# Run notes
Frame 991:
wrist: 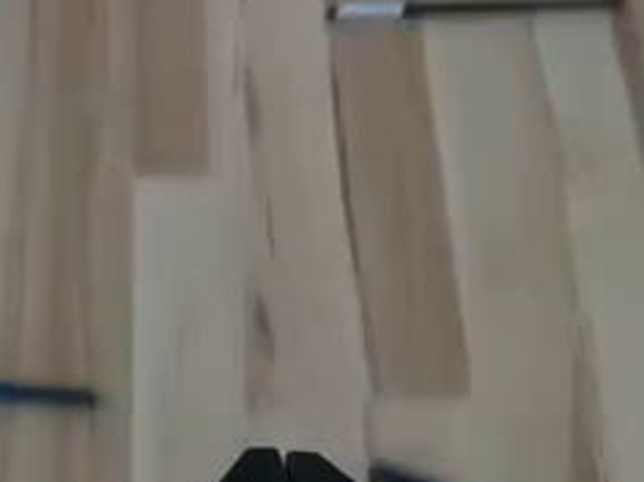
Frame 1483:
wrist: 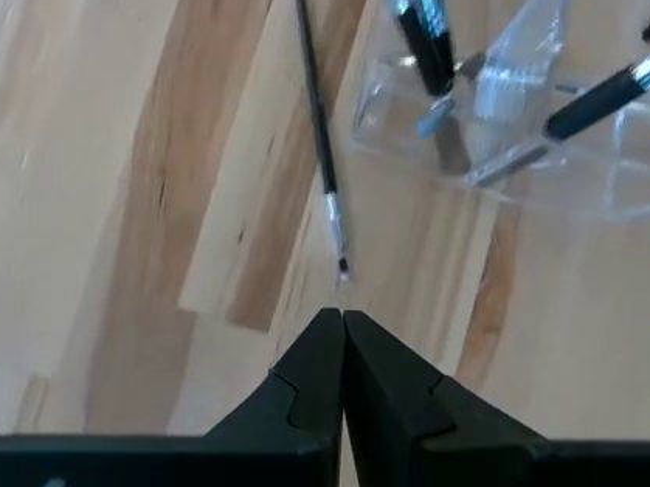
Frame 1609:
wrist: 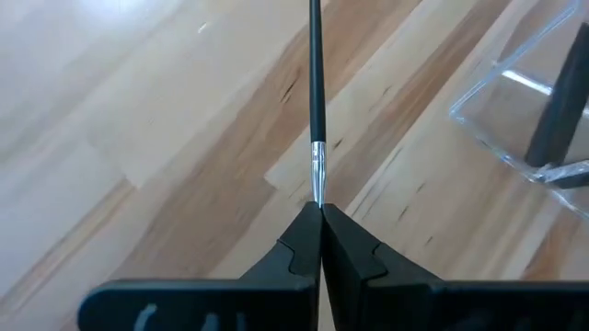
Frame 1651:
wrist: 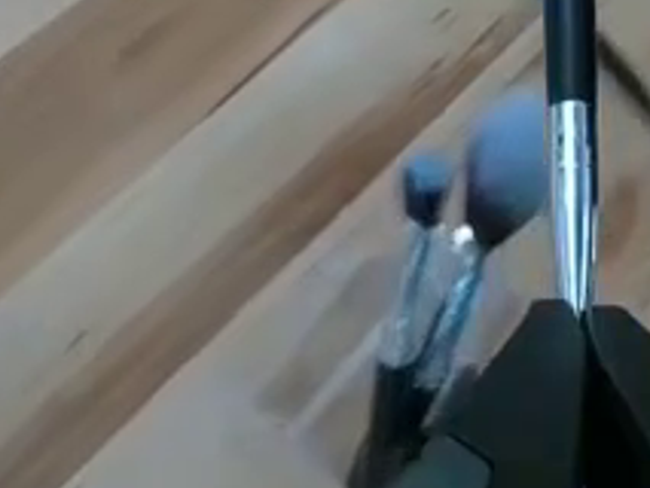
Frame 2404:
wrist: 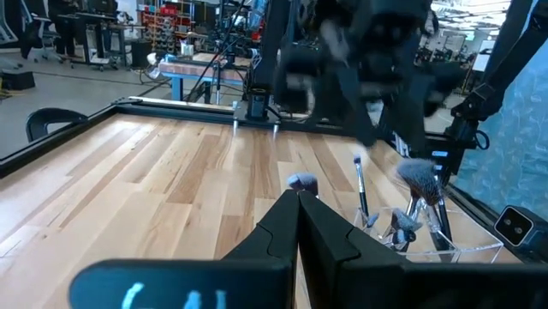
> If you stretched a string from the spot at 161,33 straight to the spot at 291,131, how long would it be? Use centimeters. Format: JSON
{"value_cm": 417.3}
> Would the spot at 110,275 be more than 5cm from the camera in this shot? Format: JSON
{"value": false}
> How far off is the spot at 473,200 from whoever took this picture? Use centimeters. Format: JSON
{"value_cm": 240.7}
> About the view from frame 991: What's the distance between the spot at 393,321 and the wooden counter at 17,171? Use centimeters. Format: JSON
{"value_cm": 17.1}
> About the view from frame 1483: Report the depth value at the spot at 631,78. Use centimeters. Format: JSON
{"value_cm": 19.2}
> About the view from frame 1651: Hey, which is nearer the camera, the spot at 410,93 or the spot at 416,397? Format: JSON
{"value": "spot at 416,397"}
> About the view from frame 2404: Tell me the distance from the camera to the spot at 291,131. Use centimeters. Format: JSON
{"value_cm": 74.8}
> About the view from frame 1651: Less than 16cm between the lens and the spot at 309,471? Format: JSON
{"value": false}
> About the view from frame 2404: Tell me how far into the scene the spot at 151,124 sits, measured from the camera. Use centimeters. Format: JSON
{"value_cm": 67.4}
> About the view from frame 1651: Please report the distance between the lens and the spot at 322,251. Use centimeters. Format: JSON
{"value_cm": 28.7}
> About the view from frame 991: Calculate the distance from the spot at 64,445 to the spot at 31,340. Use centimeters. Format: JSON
{"value_cm": 4.5}
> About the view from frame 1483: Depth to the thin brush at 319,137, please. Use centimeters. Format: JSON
{"value_cm": 24.1}
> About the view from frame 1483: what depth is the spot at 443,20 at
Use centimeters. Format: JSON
{"value_cm": 18.1}
